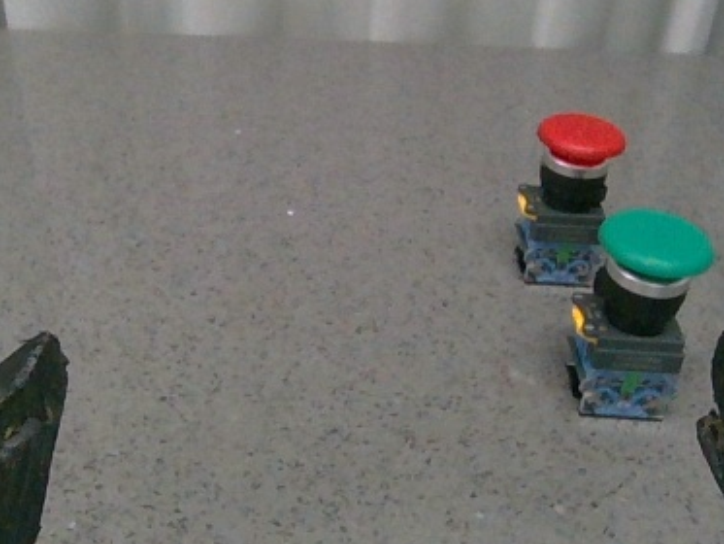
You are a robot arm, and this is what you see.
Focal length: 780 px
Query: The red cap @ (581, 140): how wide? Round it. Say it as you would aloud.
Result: Four centimetres
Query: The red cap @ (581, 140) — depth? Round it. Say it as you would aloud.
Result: Thirty-four centimetres
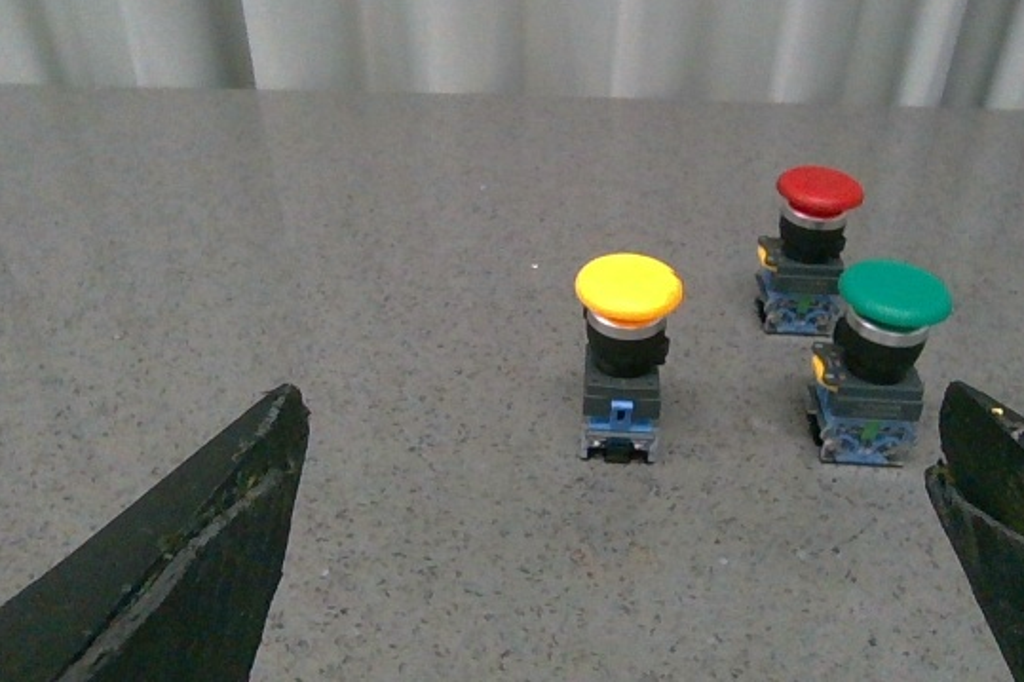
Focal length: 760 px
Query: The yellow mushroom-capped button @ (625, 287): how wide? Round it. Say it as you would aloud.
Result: Four centimetres
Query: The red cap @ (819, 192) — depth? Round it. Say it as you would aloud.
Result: Thirty-four centimetres
